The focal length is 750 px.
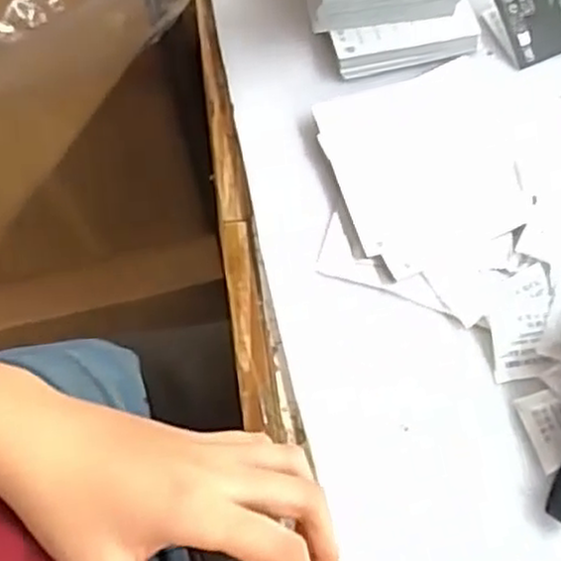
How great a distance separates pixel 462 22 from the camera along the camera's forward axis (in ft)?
1.646

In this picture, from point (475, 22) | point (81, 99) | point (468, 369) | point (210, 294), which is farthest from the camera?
point (210, 294)

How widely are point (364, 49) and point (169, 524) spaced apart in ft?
1.012

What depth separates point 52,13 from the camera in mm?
449

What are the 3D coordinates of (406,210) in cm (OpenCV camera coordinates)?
(7.2, -4.0, 42.1)

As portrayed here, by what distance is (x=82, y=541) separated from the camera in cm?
29.9

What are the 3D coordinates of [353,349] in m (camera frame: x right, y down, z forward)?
(0.040, 0.037, 0.403)

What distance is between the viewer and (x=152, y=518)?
0.294 meters

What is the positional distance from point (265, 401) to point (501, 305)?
0.138m

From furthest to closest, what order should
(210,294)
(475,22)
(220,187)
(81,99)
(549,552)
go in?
(210,294) → (81,99) → (475,22) → (220,187) → (549,552)

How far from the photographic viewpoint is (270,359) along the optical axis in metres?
0.406

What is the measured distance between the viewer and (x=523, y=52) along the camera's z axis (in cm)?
47.2

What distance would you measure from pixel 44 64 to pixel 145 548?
0.322 meters

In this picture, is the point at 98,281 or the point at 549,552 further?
the point at 98,281

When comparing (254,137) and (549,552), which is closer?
(549,552)

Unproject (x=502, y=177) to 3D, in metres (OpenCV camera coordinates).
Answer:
(0.130, -0.060, 0.430)

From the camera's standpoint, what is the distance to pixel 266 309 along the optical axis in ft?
1.372

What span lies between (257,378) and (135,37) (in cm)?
25.3

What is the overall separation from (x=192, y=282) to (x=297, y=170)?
0.440 meters

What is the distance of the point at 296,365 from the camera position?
40.2 centimetres

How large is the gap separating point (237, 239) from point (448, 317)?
5.05 inches

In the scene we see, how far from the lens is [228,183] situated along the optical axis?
17.81 inches

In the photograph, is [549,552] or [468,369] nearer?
[549,552]
